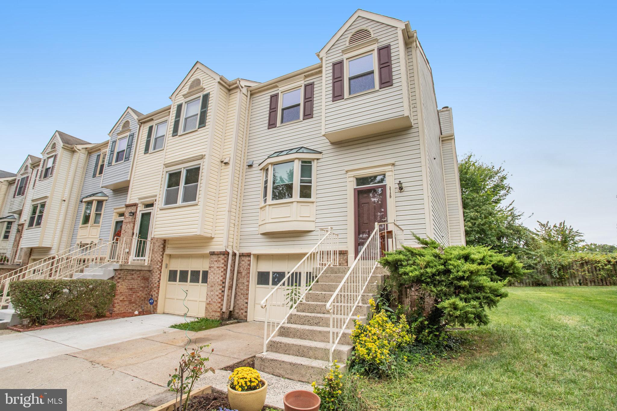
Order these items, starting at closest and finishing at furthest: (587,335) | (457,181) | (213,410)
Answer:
1. (213,410)
2. (587,335)
3. (457,181)

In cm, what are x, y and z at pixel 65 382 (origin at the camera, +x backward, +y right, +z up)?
(-414, -361, -263)

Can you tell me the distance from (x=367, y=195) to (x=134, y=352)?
6897 mm

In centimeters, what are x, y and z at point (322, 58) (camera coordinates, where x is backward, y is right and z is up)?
(-973, 50, 515)

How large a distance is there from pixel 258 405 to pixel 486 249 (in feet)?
16.0

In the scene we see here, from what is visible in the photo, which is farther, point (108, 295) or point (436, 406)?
point (108, 295)

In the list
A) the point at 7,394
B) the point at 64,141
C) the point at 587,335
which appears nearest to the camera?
the point at 7,394

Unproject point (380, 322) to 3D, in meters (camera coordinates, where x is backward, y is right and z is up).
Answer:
(-4.52, 1.17, -1.90)

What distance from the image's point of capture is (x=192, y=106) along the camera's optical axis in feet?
38.8

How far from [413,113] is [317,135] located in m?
3.18

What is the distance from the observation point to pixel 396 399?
10.9ft

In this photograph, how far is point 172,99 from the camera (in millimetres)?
12352

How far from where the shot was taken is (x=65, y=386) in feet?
13.1

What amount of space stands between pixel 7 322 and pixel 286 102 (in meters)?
11.3

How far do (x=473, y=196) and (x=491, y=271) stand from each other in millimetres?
19018

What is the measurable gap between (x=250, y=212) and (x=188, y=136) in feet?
13.9

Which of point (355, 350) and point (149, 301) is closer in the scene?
point (355, 350)

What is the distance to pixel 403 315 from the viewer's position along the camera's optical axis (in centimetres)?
488

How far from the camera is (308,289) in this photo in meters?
6.24

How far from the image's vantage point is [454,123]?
14531 millimetres

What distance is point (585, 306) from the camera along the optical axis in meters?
8.41

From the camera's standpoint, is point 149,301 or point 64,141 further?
point 64,141

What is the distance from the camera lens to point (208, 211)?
1012 cm
